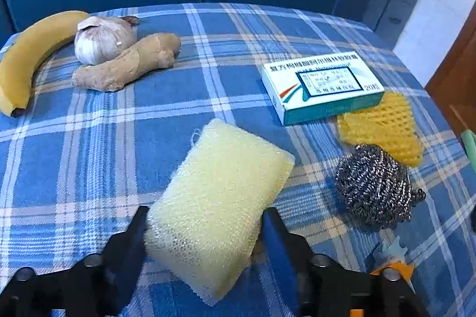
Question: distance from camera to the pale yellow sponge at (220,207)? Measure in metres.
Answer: About 0.107 metres from the camera.

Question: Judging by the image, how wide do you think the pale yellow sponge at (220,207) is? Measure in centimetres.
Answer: roughly 4.8 centimetres

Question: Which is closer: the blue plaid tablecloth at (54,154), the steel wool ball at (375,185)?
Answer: The steel wool ball is the nearer one.

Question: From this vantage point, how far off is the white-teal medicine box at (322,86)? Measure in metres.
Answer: 0.162 metres, roughly.

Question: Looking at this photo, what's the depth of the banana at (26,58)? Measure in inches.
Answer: 6.4 inches or so.

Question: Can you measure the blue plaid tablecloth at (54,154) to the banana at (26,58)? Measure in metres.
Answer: I get 0.104 metres.

